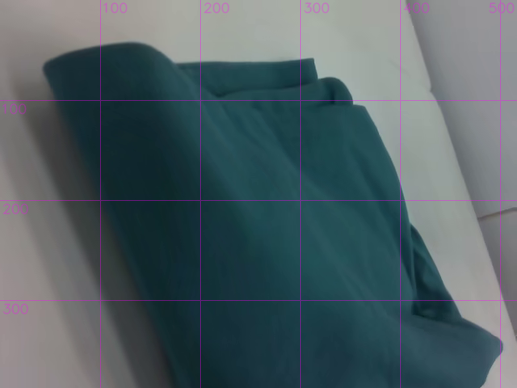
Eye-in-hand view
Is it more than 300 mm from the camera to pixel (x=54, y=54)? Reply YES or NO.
NO.
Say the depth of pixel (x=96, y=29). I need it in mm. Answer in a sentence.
That's 242 mm.
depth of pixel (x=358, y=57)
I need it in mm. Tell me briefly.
Around 537 mm.
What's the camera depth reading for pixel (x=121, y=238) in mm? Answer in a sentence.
The camera is 199 mm from pixel (x=121, y=238).
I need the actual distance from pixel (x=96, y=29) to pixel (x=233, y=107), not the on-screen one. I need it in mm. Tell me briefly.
Somewhere around 79 mm.
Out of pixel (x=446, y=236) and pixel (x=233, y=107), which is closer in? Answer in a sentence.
Pixel (x=233, y=107) is closer to the camera.
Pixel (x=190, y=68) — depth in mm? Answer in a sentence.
The depth is 278 mm.
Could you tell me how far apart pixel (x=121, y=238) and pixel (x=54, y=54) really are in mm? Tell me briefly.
Best guess: 88 mm.
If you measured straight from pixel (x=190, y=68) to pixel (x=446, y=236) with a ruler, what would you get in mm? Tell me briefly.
About 412 mm, straight-line.
